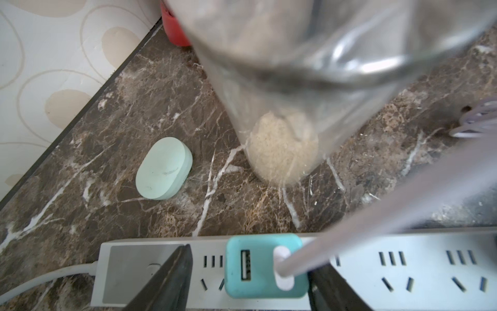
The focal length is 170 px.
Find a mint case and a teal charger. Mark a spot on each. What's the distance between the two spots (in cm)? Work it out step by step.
Mint case: at (163, 168), depth ≈ 16.6 cm
Teal charger: at (264, 265), depth ≈ 8.5 cm
Offset in the image plane ≈ 9.6 cm
Depth offset = 16.6 - 8.5 = 8.1 cm
Straight-line distance = √(offset in the image plane² + depth offset²) = √(9.6² + 8.1²) = 12.6 cm
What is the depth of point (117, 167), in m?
0.202
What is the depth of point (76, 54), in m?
0.234
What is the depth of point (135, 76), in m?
0.236
